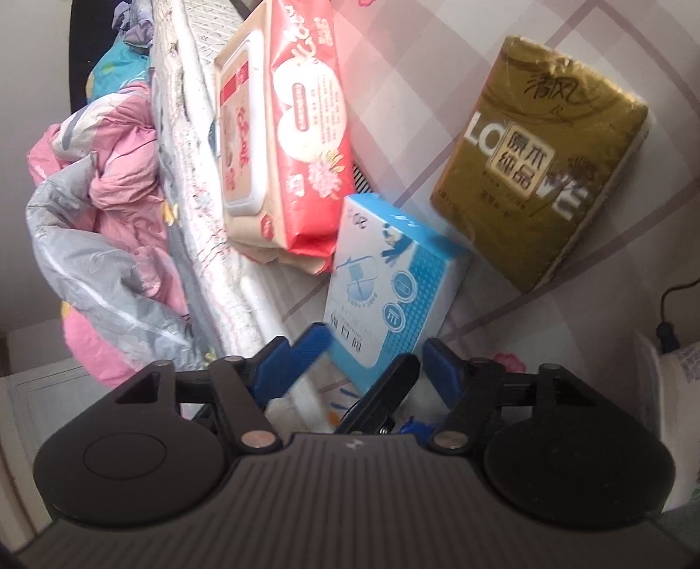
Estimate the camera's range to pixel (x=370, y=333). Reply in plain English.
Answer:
Pixel (x=370, y=333) sits 0.163 metres from the camera.
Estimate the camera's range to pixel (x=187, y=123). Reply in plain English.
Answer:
Pixel (x=187, y=123) sits 0.390 metres from the camera.
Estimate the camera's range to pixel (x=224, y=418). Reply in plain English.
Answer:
Pixel (x=224, y=418) sits 0.065 metres from the camera.
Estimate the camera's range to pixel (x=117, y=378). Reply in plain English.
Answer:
Pixel (x=117, y=378) sits 0.870 metres from the camera.
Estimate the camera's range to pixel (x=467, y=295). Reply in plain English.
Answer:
Pixel (x=467, y=295) sits 0.153 metres from the camera.
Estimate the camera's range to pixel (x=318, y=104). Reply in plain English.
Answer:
Pixel (x=318, y=104) sits 0.161 metres from the camera.
